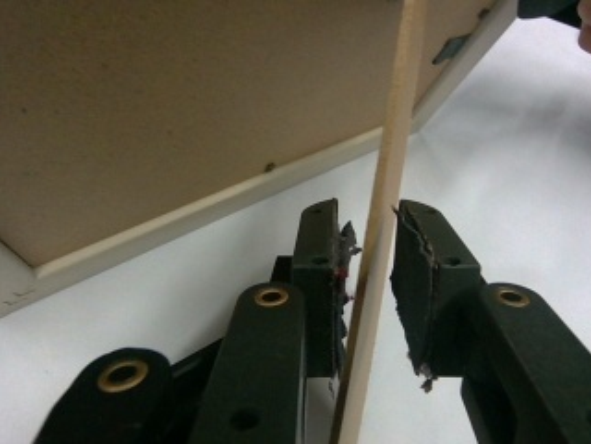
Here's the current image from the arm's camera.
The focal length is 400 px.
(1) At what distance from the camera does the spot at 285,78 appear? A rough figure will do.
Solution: 0.15 meters
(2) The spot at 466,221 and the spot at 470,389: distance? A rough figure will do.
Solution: 0.17 meters
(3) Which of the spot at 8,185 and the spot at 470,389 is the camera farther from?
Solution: The spot at 8,185
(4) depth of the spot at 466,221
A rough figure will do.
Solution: 0.23 meters
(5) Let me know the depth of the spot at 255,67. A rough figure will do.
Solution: 0.14 meters
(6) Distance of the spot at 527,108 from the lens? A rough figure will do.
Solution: 0.30 meters
